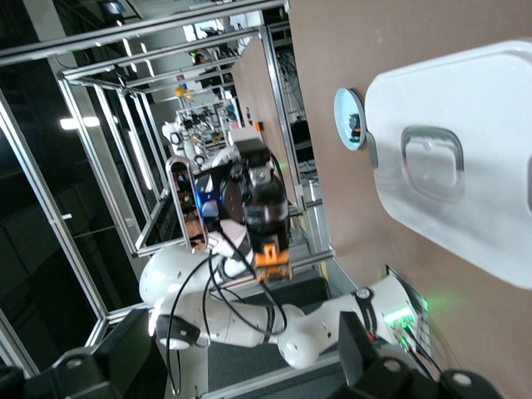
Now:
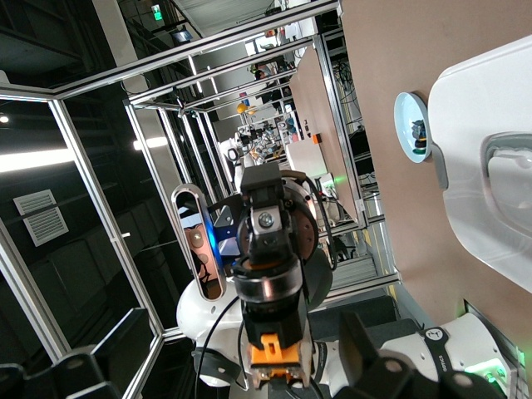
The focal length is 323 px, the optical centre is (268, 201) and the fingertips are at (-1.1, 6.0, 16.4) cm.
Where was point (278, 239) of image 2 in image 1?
[271, 186]
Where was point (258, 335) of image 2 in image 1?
[261, 246]
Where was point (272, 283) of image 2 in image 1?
[270, 210]
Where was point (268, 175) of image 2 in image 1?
[258, 145]
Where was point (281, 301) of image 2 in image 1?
[276, 224]
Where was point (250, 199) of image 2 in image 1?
[247, 161]
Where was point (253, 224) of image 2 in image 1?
[251, 177]
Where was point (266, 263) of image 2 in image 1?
[265, 200]
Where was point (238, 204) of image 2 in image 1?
[223, 171]
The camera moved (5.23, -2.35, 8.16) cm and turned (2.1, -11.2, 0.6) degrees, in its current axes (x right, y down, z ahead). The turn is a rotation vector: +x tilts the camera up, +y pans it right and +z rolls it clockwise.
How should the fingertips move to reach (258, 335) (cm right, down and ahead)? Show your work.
Match in image 1: (261, 246)
Lens distortion: small
Corrected for the turn = (261, 246) rotated by (-2.1, 11.2, -0.6) degrees = (325, 259)
Disparity in y = 259 - 335 = -76 px
Pixels from centre = 259 - 201 = 58 px
Depth = (focal length * move down - pixels from centre * move ahead) / disparity = (323 * (-2.35) - 58 * 8.16) / (-76) = (-759.05 - 473.28) / (-76) = -1232.33 / (-76) = 16.2 cm
Right of the camera = (x - centre x) * depth / focal length = (258 - 268) * 16.2 / 323 = -0.5 cm
Down from the camera = (y - centre y) * depth / focal length = (335 - 201) * 16.2 / 323 = 6.7 cm
Offset = (right, down, depth) - fingertips = (-0.5, 6.7, 16.2) - (-1.1, 6.0, 16.4) = (0.6, 0.7, -0.2) cm
Between the fingers? yes
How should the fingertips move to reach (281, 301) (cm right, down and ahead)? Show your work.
Match in image 1: (276, 224)
Lens distortion: small
Corrected for the turn = (276, 224) rotated by (-2.1, 11.2, -0.6) degrees = (341, 236)
Disparity in y = 236 - 301 = -65 px
Pixels from centre = 236 - 201 = 35 px
Depth = (focal length * move down - pixels from centre * move ahead) / disparity = (323 * (-2.35) - 35 * 8.16) / (-65) = (-759.05 - 285.6) / (-65) = -1044.65 / (-65) = 16.1 cm
Right of the camera = (x - centre x) * depth / focal length = (281 - 268) * 16.1 / 323 = 0.6 cm
Down from the camera = (y - centre y) * depth / focal length = (301 - 201) * 16.1 / 323 = 5.0 cm
Offset = (right, down, depth) - fingertips = (0.6, 5.0, 16.1) - (-1.1, 6.0, 16.4) = (1.7, -1.0, -0.3) cm
Between the fingers? yes
